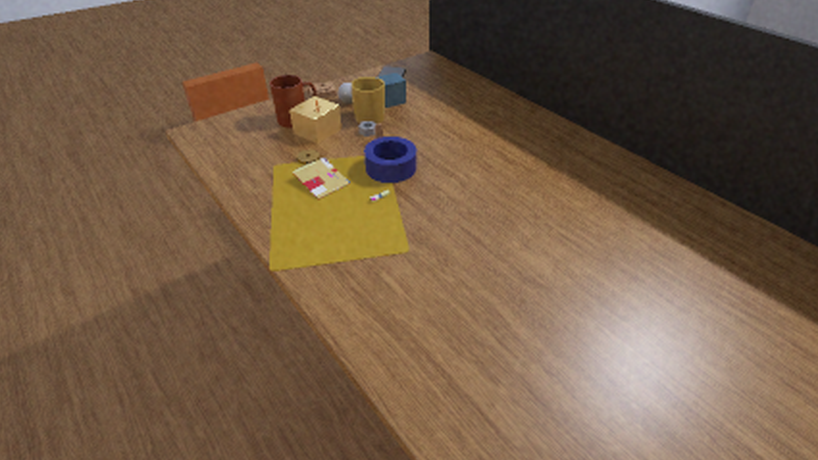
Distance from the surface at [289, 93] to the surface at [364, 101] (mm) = 179
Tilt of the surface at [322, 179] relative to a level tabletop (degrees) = 10
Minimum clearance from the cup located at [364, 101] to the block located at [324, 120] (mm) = 46
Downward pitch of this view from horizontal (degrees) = 42
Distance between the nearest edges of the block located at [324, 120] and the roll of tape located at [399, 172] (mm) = 149
